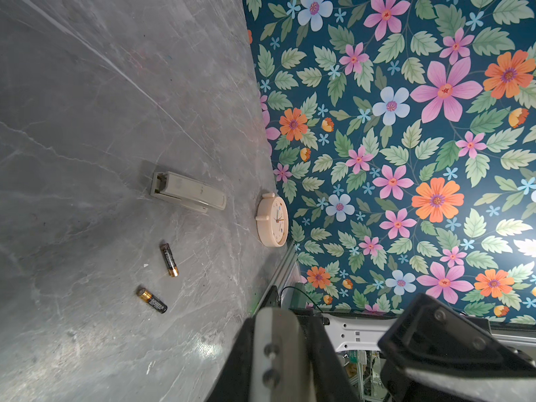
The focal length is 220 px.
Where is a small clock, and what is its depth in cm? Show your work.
Pixel: (272, 218)
Opposite edges: (272, 193), (272, 246)
Size in pixels = 246 − 193 = 53 px
Actual size ≈ 12.5 cm
Distance = focal length × actual size ÷ size in pixels = 220 × 12.5 ÷ 53 = 51.9 cm
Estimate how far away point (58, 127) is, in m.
0.203
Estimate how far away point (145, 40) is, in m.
0.294
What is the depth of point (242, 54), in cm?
53.9
